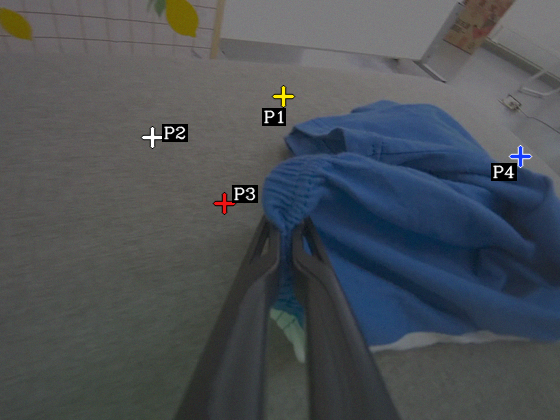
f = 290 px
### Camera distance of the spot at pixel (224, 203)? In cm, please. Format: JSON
{"value_cm": 16.2}

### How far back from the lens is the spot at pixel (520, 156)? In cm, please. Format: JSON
{"value_cm": 36.0}

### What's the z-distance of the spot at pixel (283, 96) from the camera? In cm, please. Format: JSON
{"value_cm": 26.0}

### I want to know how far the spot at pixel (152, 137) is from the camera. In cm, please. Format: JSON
{"value_cm": 17.7}

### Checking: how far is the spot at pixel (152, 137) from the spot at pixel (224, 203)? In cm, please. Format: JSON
{"value_cm": 6.6}

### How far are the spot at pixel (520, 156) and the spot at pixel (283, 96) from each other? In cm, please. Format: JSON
{"value_cm": 32.4}

